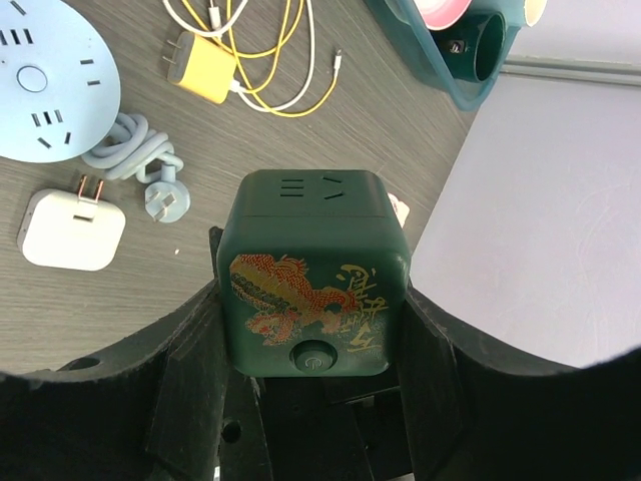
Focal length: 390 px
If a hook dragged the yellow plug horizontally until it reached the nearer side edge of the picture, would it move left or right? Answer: left
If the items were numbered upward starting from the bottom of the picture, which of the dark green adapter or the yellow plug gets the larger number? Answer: the yellow plug
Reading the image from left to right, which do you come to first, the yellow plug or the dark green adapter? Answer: the yellow plug
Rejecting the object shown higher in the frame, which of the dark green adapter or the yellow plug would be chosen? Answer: the dark green adapter
